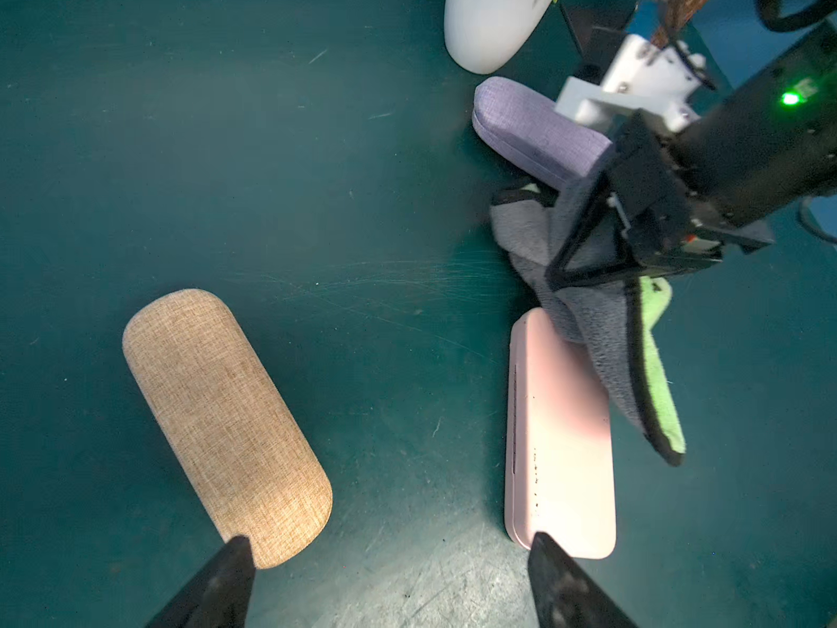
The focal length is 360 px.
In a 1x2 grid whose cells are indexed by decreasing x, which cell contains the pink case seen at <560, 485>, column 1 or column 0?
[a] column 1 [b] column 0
b

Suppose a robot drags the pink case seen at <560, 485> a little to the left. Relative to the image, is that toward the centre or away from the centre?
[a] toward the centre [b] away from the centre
a

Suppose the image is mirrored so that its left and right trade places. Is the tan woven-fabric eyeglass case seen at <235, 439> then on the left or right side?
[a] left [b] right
b

